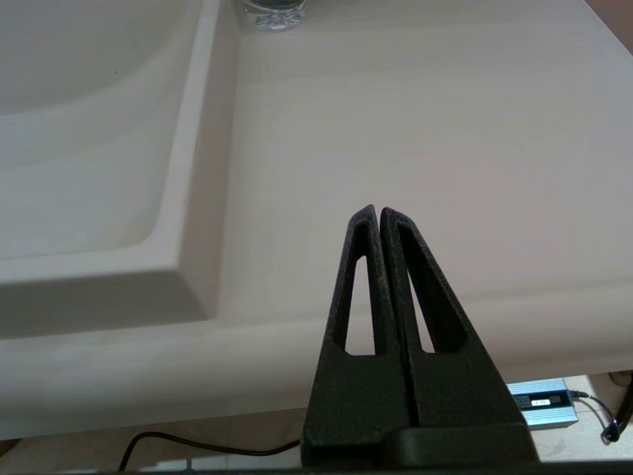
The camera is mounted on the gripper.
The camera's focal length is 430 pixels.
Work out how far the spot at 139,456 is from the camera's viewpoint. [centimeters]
95.2 cm
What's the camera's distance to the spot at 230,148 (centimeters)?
33.7 cm
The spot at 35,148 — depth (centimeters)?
43.2 cm
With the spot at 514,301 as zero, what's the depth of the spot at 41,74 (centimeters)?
22.4 cm
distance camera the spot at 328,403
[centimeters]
7.1 cm
